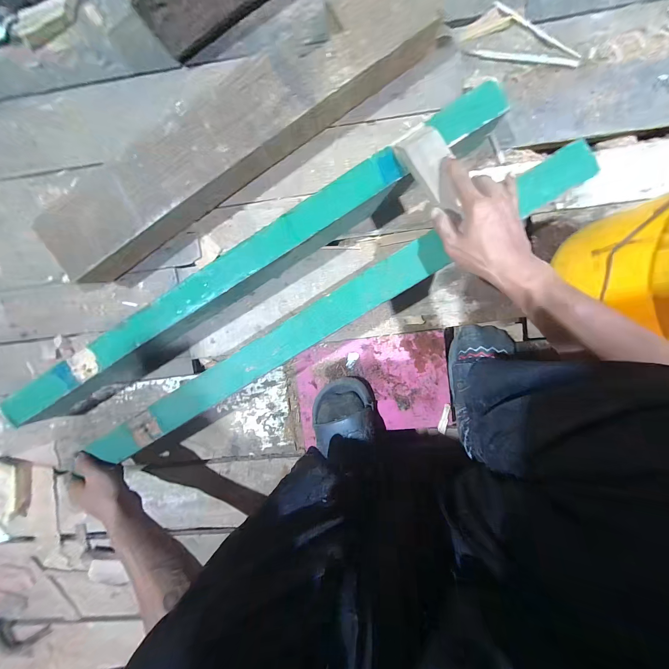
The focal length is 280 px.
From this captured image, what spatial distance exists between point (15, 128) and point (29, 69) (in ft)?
0.342

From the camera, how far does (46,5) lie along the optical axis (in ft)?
1.582

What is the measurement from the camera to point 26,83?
0.493 m

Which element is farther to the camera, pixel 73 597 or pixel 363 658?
pixel 73 597

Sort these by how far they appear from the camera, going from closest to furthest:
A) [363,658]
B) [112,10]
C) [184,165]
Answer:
[363,658] < [184,165] < [112,10]

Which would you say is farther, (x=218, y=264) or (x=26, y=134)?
(x=26, y=134)

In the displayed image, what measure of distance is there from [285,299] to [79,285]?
0.380 m

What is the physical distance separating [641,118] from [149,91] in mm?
831

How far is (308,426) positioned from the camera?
563mm

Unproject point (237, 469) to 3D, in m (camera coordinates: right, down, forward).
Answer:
(-0.196, 0.273, 0.570)

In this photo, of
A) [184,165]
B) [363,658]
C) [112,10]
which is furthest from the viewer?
[112,10]

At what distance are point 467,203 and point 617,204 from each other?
0.355 metres

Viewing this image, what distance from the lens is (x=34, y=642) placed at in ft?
2.132

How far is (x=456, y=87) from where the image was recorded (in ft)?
1.575

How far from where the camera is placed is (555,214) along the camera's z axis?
0.489m

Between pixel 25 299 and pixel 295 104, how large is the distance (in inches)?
26.36

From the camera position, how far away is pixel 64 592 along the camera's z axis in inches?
25.11

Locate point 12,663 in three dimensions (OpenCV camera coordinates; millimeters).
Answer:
(-747, 764, 654)

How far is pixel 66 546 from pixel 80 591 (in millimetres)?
106

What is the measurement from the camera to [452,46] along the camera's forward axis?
1.521ft

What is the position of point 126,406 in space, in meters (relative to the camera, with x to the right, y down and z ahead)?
(-0.425, 0.146, 0.575)

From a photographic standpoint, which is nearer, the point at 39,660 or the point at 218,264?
the point at 218,264

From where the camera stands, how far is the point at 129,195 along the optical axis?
0.440 metres
